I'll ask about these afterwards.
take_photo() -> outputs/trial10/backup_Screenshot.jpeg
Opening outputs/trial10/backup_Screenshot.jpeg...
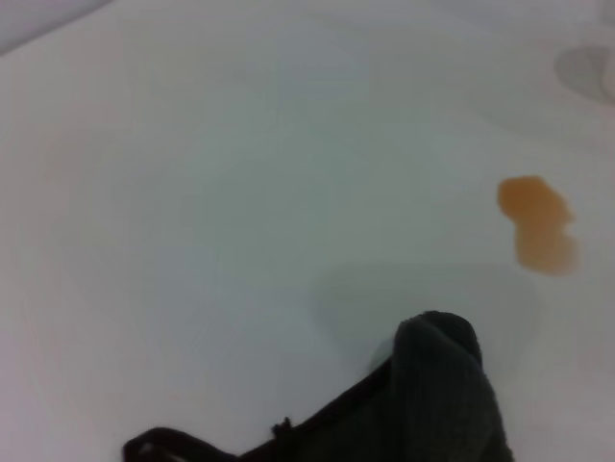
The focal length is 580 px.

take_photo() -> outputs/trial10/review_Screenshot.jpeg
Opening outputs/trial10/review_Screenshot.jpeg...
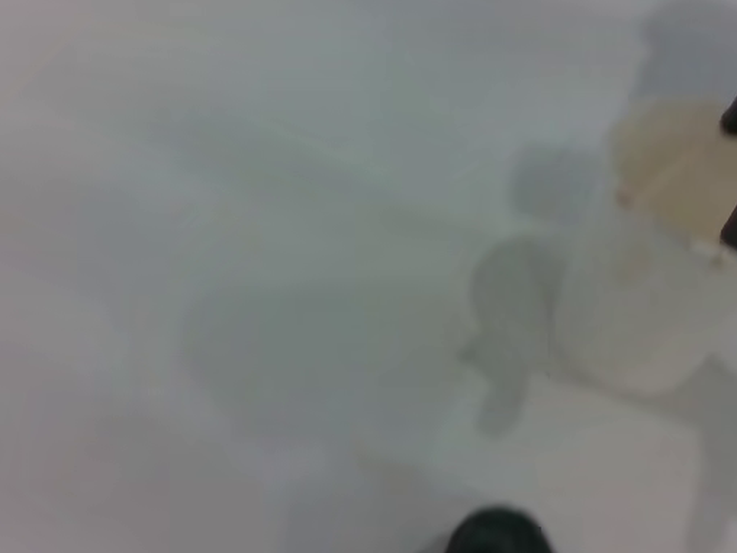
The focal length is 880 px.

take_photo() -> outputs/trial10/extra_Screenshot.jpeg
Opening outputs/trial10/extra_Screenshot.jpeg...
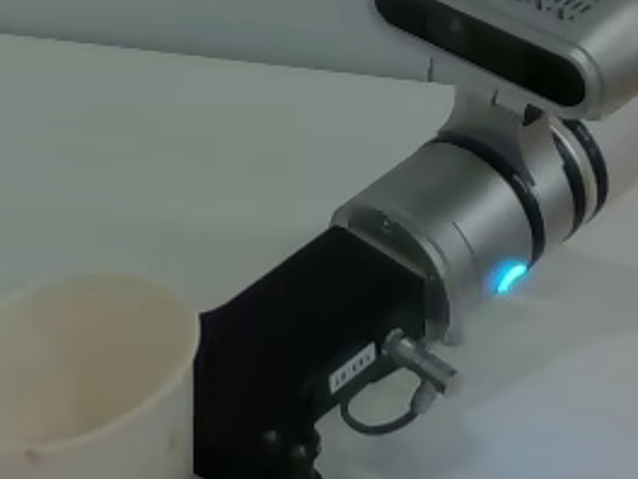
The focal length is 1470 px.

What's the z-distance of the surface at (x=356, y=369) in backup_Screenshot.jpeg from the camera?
24.0 cm.
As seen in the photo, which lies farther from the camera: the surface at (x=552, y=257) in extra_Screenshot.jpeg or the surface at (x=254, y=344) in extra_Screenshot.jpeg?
The surface at (x=552, y=257) in extra_Screenshot.jpeg.
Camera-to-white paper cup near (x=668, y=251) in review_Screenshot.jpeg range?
24.9 cm.
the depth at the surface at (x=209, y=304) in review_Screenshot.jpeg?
30.2 cm.
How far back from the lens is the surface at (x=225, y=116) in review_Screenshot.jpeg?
37.0 cm.
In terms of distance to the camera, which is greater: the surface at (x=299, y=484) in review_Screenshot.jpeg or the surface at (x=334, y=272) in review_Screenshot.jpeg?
The surface at (x=334, y=272) in review_Screenshot.jpeg.
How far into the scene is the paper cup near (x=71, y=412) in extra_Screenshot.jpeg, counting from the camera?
44.0 cm.
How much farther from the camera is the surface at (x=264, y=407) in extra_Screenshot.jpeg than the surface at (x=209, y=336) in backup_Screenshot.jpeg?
19.0 cm.
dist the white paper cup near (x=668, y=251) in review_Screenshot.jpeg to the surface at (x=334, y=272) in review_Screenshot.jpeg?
12.0 cm.
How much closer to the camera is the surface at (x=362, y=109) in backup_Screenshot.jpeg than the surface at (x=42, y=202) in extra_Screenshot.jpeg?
34.4 cm.
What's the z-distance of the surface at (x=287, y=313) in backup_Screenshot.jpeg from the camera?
25.6 cm.
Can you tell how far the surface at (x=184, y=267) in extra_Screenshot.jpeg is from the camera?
65.4 cm.
